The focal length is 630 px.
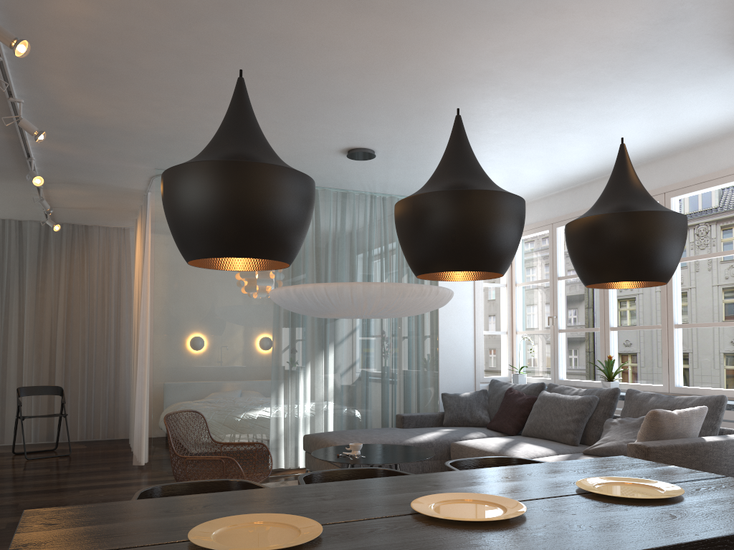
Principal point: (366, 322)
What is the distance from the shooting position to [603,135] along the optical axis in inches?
187

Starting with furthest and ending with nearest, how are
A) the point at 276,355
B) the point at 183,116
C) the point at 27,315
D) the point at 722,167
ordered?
the point at 27,315 > the point at 276,355 > the point at 722,167 > the point at 183,116

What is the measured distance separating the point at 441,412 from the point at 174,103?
3753 mm

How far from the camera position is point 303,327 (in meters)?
6.10

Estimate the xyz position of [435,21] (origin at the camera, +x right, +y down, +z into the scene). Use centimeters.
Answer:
(33, -148, 310)

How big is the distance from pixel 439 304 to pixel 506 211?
3.02m

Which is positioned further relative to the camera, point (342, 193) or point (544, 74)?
point (342, 193)

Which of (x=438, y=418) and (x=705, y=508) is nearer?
(x=705, y=508)

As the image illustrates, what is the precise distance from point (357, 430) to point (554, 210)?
118 inches

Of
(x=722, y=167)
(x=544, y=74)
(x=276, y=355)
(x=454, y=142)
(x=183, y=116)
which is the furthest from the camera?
(x=276, y=355)

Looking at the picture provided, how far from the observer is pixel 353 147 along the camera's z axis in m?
5.04

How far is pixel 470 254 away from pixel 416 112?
2733 millimetres

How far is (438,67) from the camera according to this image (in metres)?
3.61

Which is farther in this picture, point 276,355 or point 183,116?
point 276,355

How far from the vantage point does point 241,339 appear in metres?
5.85

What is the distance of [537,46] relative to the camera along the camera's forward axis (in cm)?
337

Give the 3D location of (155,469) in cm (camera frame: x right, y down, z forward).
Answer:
(-183, 128, 550)

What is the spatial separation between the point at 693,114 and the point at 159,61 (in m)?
3.49

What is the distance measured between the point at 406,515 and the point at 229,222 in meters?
1.01

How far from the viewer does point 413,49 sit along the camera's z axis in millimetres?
3388

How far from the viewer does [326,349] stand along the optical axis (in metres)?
6.18

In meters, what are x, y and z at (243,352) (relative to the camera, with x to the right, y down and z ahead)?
(-1.14, 0.28, 5.85)

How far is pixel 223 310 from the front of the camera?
19.0 ft
